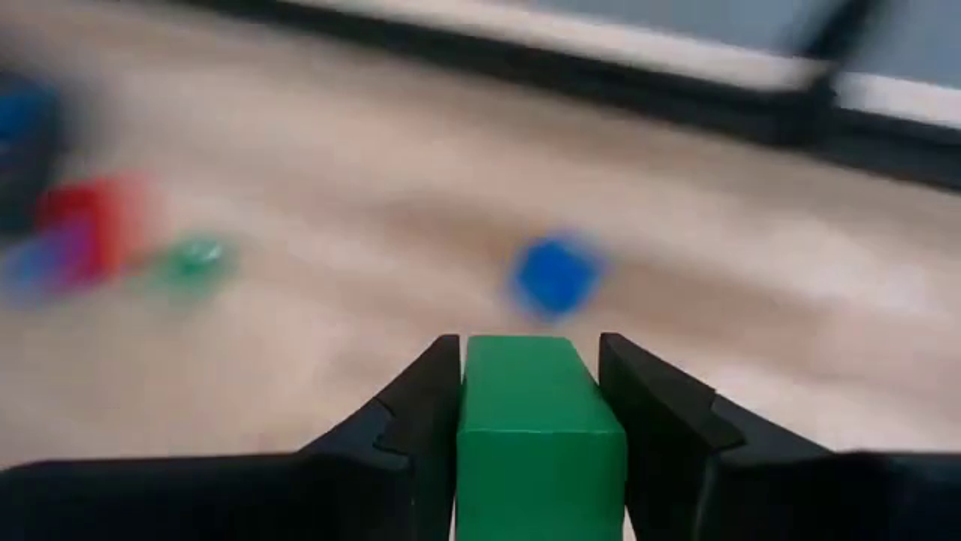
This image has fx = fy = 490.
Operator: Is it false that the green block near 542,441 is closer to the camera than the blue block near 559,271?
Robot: No.
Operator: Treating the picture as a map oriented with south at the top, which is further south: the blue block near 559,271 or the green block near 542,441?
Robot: The blue block.
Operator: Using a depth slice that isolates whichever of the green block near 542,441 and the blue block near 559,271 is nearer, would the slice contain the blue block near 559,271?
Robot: No.
